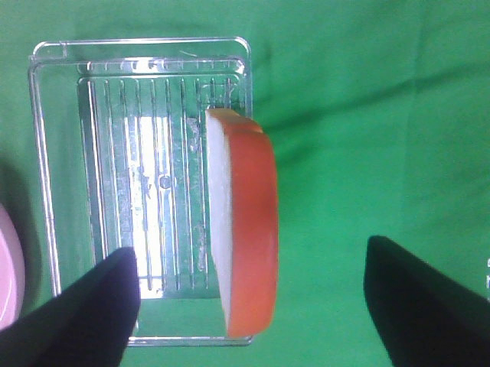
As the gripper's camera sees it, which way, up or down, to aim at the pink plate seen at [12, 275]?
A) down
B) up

A) down

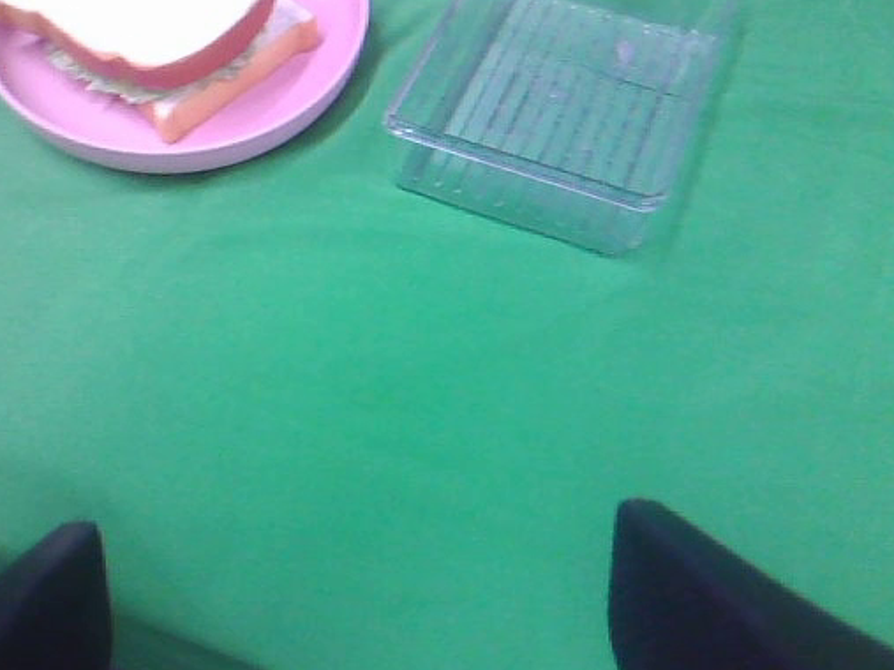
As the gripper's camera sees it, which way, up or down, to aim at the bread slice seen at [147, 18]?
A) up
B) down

A) up

